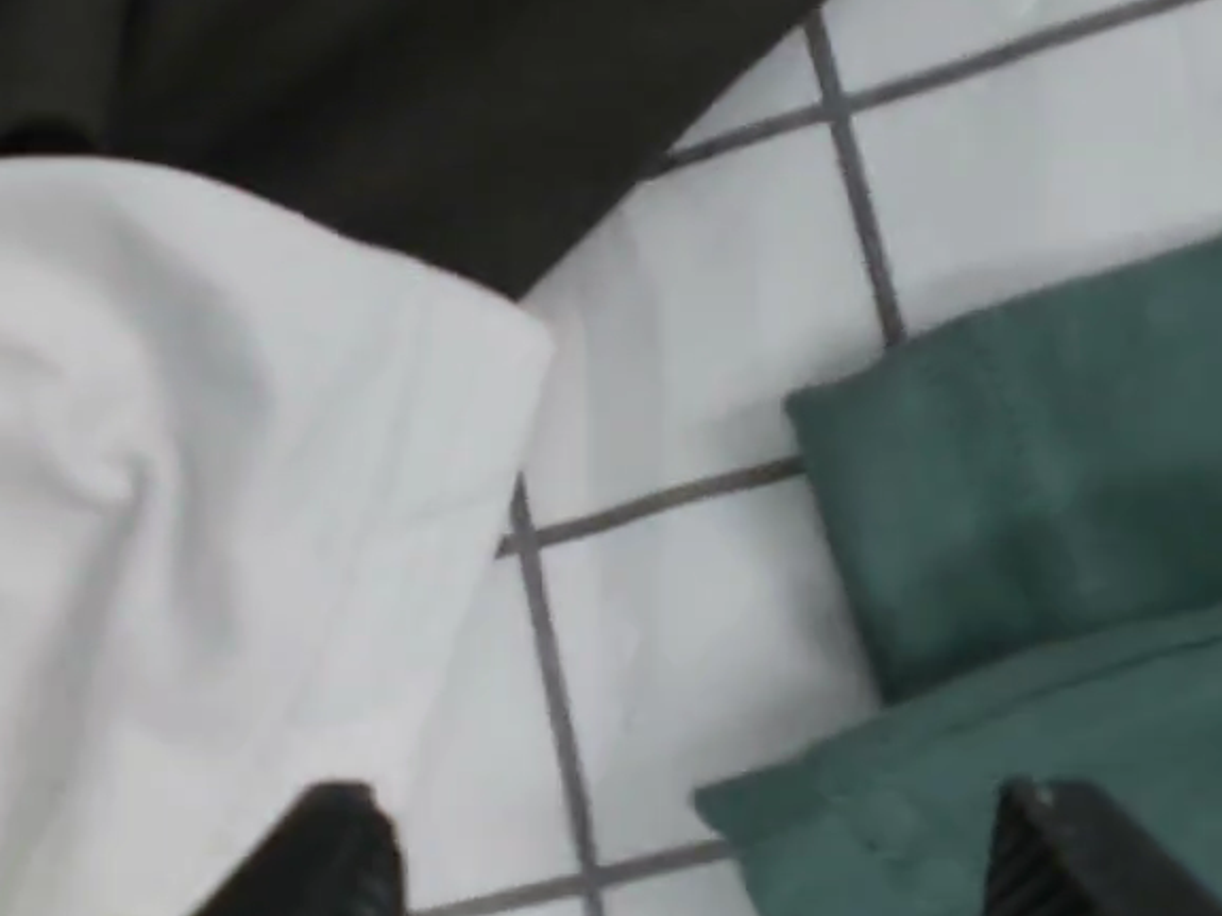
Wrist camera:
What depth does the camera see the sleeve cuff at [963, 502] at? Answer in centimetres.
Around 20.6 centimetres.
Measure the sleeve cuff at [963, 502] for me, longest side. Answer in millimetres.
Roughly 34 millimetres.
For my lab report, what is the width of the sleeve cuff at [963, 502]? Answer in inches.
0.9 inches, roughly.
